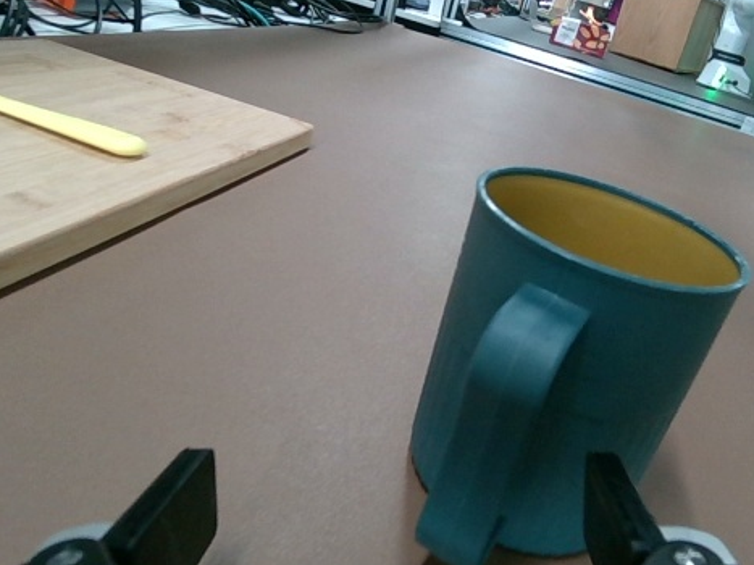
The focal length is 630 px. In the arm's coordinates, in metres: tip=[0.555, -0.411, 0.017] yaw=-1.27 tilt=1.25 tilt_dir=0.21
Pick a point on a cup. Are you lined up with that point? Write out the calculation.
Cup: pixel (593, 294)
Going straight down, the gripper lands at: (382, 534)
Offset right in the image ≈ 0.030 m
Offset up in the image ≈ -0.003 m
Image right, in the arm's axes = (cos(yaw), sin(yaw)) = (cos(-1.27), sin(-1.27)) = (0.296, -0.955)
Image up, in the arm's axes = (-sin(yaw), cos(yaw)) = (0.955, 0.296)
Move = offset right * image right + offset up * image up = 0.030 * (0.296, -0.955) + (-0.003) * (0.955, 0.296) = (0.006, -0.030) m
New position = tip + move = (0.555, -0.411) + (0.006, -0.030) = (0.561, -0.441) m
Distance to move = sqrt(0.006^2 + (-0.030)^2) = 0.031 m
Lined up (within 0.02 m)? 0.031 >= 0.02, so no
